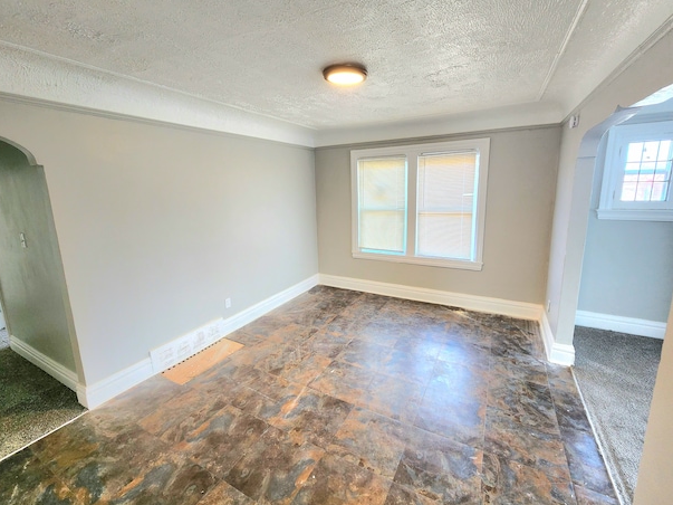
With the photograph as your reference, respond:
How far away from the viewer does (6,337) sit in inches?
129

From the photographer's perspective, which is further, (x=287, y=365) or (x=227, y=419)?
(x=287, y=365)

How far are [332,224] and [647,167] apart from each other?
12.0ft

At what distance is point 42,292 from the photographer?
2432 millimetres

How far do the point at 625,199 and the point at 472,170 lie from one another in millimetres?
1501

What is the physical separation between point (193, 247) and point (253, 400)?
1.55 metres

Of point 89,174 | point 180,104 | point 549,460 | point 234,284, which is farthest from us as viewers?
point 234,284

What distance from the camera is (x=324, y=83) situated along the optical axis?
2228 mm

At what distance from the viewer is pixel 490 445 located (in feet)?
6.23

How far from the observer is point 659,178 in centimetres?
293

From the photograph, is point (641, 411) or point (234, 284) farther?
point (234, 284)

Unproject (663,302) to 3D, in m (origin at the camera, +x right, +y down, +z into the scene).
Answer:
(3.37, 0.51, 3.09)

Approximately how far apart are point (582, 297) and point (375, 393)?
9.16ft

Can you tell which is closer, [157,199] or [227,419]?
[227,419]

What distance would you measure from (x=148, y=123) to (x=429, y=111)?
8.78 feet

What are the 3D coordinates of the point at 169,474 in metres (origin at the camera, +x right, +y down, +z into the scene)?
(-0.97, 1.27, 1.73)

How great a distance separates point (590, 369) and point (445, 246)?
1.90 m

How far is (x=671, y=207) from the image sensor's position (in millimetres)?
2897

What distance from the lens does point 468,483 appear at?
1659mm

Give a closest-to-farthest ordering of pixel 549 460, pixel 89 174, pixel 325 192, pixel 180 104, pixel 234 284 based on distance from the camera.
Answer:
pixel 549 460, pixel 89 174, pixel 180 104, pixel 234 284, pixel 325 192

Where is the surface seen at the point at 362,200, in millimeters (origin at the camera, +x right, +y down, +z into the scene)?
(385, -789, 4427)

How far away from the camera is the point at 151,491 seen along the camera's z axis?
1.63 metres

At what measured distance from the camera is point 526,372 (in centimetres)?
260
